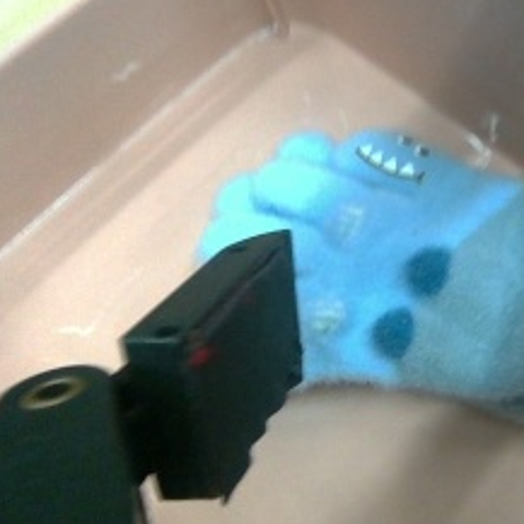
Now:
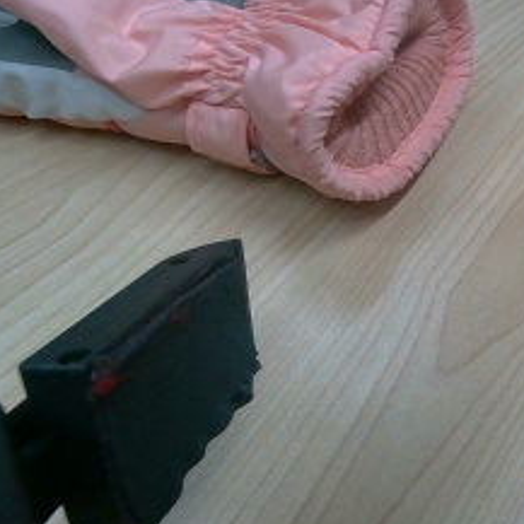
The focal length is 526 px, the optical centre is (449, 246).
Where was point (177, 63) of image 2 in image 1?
out of view
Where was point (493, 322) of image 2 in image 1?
out of view
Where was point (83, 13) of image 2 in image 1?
out of view
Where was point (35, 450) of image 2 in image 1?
on the gripper
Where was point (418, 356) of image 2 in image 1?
out of view
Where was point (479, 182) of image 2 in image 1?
out of view
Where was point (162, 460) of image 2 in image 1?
on the gripper
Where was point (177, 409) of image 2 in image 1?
on the gripper
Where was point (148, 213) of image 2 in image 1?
out of view
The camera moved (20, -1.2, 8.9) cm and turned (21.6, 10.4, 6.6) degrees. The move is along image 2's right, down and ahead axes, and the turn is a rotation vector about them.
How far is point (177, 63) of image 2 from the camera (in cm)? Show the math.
Match in image 1: out of view, so can't triangulate
Estimated depth ~ 15.1 cm
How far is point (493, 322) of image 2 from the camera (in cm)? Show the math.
Match in image 1: out of view, so can't triangulate
Estimated depth ~ 13.8 cm
